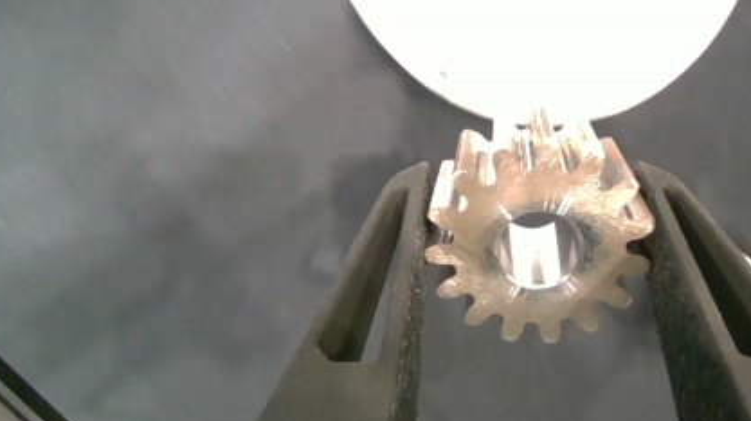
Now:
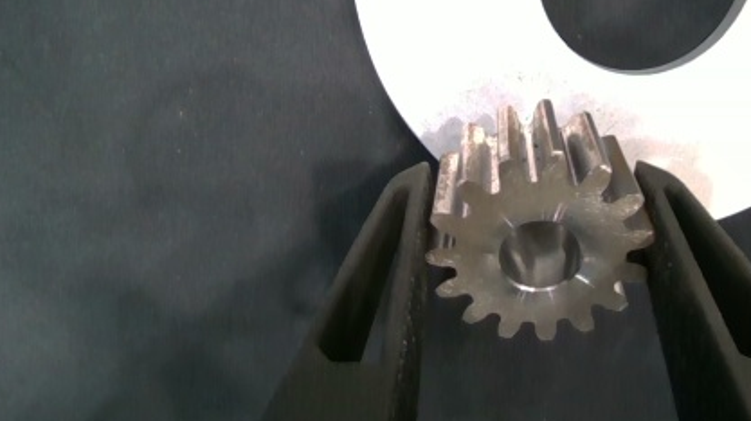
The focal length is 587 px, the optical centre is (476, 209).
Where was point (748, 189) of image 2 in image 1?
[622, 82]
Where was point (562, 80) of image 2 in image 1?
out of view
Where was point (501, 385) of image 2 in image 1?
hidden
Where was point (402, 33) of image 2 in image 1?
out of view
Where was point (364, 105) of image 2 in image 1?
[334, 3]
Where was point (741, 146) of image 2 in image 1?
[616, 47]
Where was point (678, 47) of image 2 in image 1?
out of view
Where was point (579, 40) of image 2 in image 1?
out of view
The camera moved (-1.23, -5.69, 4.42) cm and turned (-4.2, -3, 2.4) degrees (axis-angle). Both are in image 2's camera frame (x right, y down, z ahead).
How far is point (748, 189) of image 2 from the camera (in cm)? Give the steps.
Same point in image 1: (622, 82)
Lens distortion: small
Corrected for the turn = (622, 82) rotated by (4.2, 3, -2.4) degrees = (652, 27)
Parallax in y = 27 - 189 = -162 px
Pixels from centre = 27 - 209 = -182 px
Depth = (focal length * move down - pixels from centre * move ahead) / parallax = (587 * (-5.69) - (-182) * 4.42) / (-162) = (-3340.03 - (-804.44)) / (-162) = -2535.59 / (-162) = 15.7 cm
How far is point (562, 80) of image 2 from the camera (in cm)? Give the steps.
Same point in image 1: out of view, so can't triangulate
Estimated depth ~ 14.7 cm
